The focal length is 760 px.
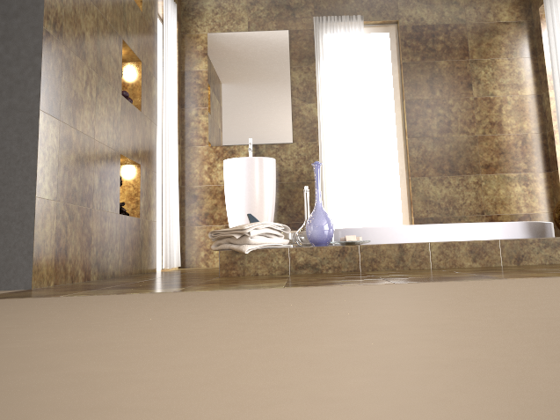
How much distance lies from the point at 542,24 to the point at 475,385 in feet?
22.2

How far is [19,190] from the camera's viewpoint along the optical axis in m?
3.13

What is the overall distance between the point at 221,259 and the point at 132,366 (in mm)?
2920

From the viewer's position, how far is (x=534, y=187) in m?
6.87

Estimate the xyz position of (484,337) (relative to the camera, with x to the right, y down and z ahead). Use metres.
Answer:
(0.24, 0.14, 0.91)

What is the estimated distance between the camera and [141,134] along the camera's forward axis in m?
5.21

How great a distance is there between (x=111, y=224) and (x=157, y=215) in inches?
92.7

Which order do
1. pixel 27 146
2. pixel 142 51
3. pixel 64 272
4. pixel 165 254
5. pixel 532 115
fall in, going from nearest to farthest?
pixel 27 146
pixel 64 272
pixel 142 51
pixel 165 254
pixel 532 115

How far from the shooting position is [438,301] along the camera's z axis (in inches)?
60.2

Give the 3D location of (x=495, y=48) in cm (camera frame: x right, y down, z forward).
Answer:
(202, -149, 695)

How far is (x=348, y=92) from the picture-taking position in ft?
22.7

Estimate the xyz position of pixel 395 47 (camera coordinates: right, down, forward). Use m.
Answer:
(1.10, -1.53, 7.08)

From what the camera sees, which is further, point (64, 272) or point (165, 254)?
point (165, 254)

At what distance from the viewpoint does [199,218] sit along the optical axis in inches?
273

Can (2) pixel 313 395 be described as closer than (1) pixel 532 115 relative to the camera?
Yes

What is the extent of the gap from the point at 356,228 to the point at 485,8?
398 cm

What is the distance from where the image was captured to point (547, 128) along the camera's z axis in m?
6.86

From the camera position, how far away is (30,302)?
2.13 m

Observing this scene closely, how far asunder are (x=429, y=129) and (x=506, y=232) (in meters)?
3.13

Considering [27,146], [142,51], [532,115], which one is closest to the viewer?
[27,146]

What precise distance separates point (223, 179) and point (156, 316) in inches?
218

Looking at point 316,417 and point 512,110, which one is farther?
point 512,110

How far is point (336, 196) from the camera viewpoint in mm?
6910
